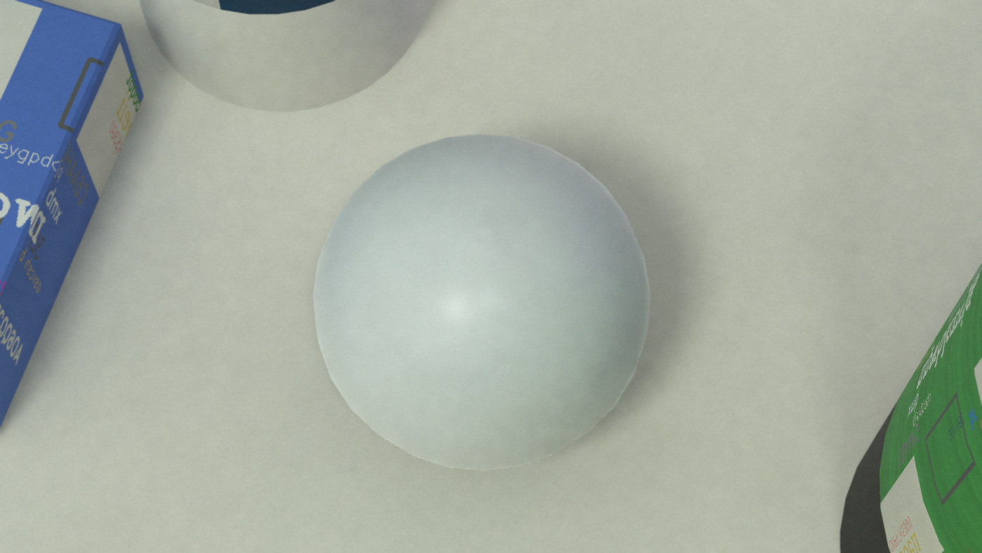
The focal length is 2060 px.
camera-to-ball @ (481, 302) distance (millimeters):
339
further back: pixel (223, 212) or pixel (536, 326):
pixel (223, 212)
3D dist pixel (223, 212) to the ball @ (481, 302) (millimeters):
87
